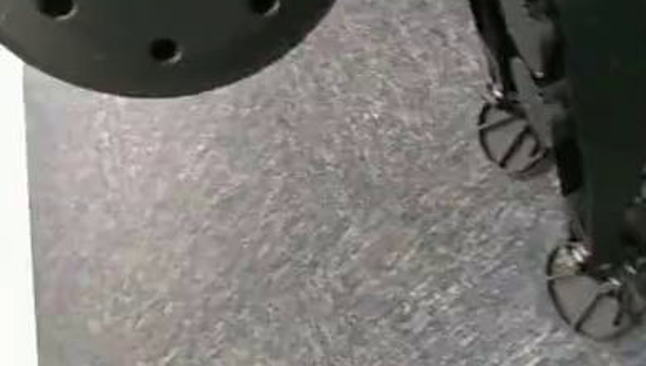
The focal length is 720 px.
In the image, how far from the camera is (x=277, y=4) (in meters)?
0.21

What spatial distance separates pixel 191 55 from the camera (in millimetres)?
216

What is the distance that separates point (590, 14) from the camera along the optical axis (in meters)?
0.32

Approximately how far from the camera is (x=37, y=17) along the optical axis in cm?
19.3

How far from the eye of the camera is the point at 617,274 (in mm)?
551
